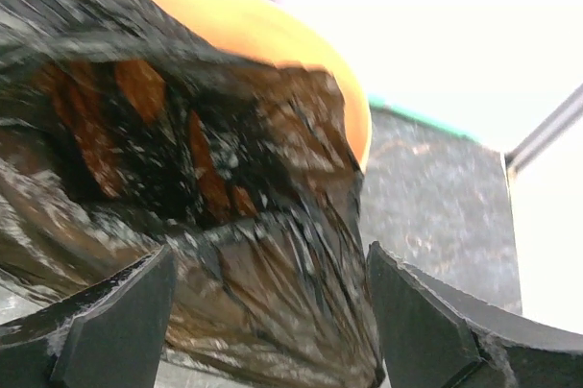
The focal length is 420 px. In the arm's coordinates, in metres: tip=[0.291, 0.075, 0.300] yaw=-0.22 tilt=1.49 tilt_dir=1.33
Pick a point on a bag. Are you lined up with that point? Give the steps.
Bag: pixel (111, 150)
Going straight down, the gripper lands at: (244, 316)
Gap right in the image ≈ -0.096 m
Gap up in the image ≈ 0.134 m
Image right, in the arm's axes = (cos(yaw), sin(yaw)) = (cos(-0.22), sin(-0.22)) = (0.976, -0.218)
Image up, in the arm's axes = (-sin(yaw), cos(yaw)) = (0.218, 0.976)
Move = gap right × image right + gap up × image up = -0.096 × (0.976, -0.218) + 0.134 × (0.218, 0.976) = (-0.064, 0.152) m
New position = tip + move = (0.291, 0.075) + (-0.064, 0.152) = (0.227, 0.227) m
Distance to move = √((-0.064)² + 0.152²) = 0.165 m
Lined up (within 0.02 m)? 0.165 ≥ 0.02, so no
